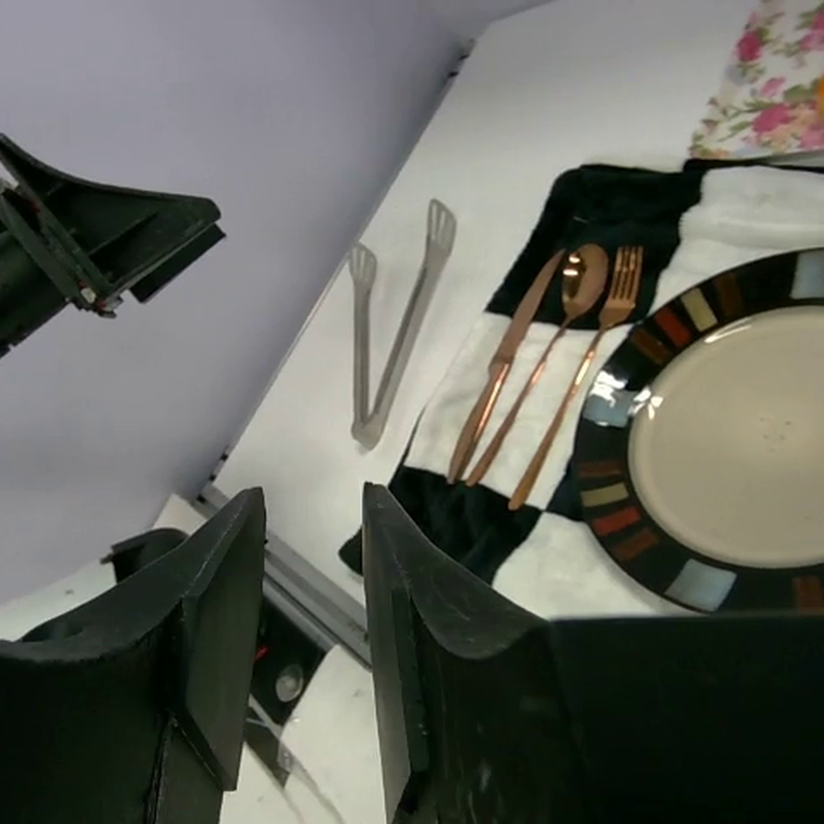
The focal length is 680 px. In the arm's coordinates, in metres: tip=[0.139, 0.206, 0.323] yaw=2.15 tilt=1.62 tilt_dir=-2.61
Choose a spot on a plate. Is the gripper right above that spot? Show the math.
Plate: at (728, 450)
Where the gripper would land: (768, 778)
Offset right in the picture ≈ 0.049 m (measured in the arm's xy plane; from this camera angle, the point appears left of the landing spot)
Offset up in the picture ≈ 0.161 m
Picture right, in the arm's axes = (cos(yaw), sin(yaw)) = (cos(2.15), sin(2.15)) = (-0.547, 0.837)
Picture up, in the arm's axes = (-sin(yaw), cos(yaw)) = (-0.837, -0.547)
Move = offset right · picture right + offset up · picture up = 0.049 · (-0.547, 0.837) + 0.161 · (-0.837, -0.547) = (-0.162, -0.047) m
Target = tip + move = (0.139, 0.206) + (-0.162, -0.047) = (-0.023, 0.159) m
Distance to move = √((-0.162)² + (-0.047)²) = 0.169 m
Lined up (within 0.02 m)? 0.169 ≥ 0.02, so no
